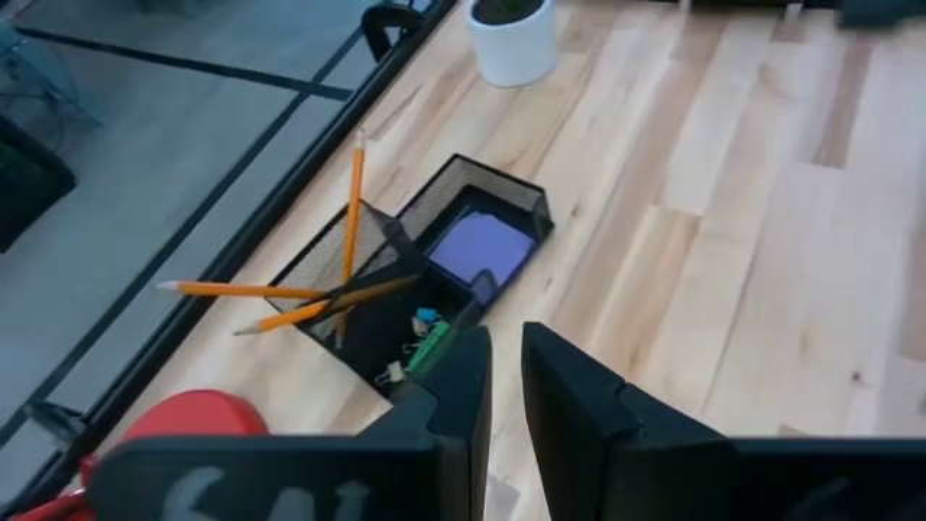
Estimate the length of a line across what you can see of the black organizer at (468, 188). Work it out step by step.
True span ≈ 20.7 cm
Opposite edges: (327, 348), (503, 172)
Span in the image = √((503 - 327)² + (348 - 172)²) = 249 px
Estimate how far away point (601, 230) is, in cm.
41.2
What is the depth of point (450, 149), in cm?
51.3
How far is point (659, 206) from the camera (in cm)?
41.1
